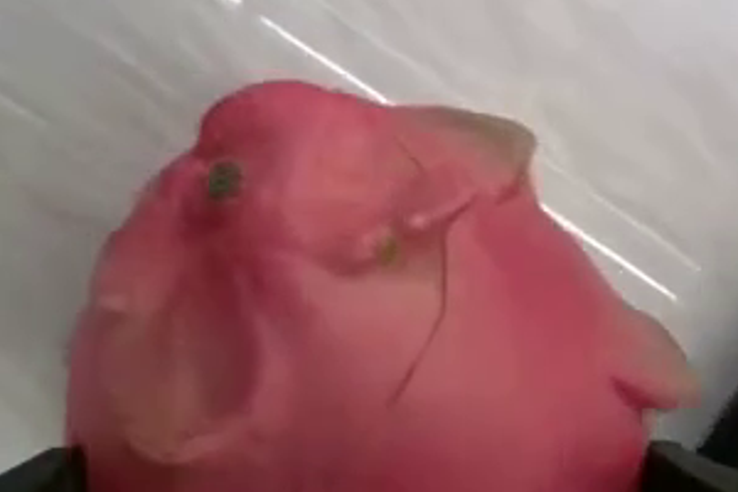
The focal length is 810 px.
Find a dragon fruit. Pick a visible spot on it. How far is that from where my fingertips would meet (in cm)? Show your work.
Where the fingertips would meet: pixel (378, 489), depth ≈ 10.9 cm
Dragon fruit: pixel (345, 444), depth ≈ 8.4 cm
Forward = object depth - fingertip depth = 8.4 - 10.9 = -2.5 cm
Right of the fingertips ≈ -0.6 cm
Down from the fingertips ≈ -0.9 cm
Straight-line distance = sqrt(forward^2 + right^2 + down^2) = sqrt((-2.5)^2 + (-0.6)^2 + (-0.9)^2) = 2.7 cm
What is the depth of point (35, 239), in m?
0.15
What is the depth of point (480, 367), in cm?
8.6
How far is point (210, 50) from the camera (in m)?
0.14
